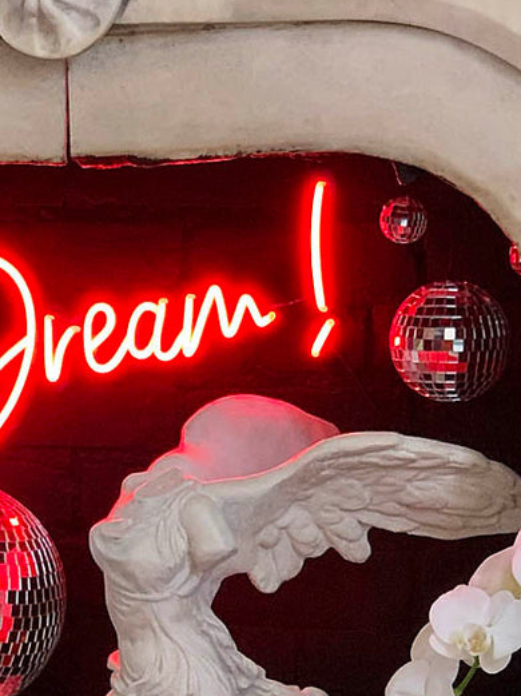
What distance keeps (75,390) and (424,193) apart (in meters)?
0.62

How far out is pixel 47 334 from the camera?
3163 mm

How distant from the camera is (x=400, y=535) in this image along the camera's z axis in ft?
10.7

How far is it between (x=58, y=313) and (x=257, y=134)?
0.87 metres

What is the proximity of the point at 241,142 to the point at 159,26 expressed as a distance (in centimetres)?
17

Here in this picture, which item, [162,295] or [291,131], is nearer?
[291,131]

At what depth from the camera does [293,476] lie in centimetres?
263

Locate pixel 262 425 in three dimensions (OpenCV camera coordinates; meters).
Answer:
(0.00, 0.10, 2.75)

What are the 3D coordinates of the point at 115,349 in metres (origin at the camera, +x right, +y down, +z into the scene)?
(-0.22, 0.00, 3.34)

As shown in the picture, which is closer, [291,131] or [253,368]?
[291,131]

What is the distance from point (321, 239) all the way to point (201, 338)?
233 mm

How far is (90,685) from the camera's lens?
3.41 meters

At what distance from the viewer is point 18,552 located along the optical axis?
282 cm

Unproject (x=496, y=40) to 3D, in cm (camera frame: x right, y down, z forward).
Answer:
(27, -35, 250)

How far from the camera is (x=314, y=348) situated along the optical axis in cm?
323

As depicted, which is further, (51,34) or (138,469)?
(138,469)

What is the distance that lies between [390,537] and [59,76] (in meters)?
0.97

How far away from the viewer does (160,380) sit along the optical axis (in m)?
3.36

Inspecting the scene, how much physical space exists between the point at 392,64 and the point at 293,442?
504mm

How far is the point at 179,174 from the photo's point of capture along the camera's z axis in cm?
333

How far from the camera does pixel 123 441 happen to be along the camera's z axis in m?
3.38
